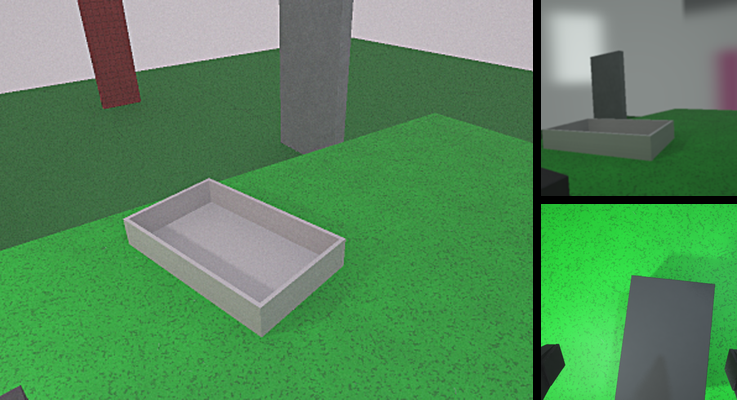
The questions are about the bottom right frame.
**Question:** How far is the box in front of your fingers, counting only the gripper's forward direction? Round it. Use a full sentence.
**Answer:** Moving straight along its axis, the tool tip reaches the level of the box after 0.09 meters.

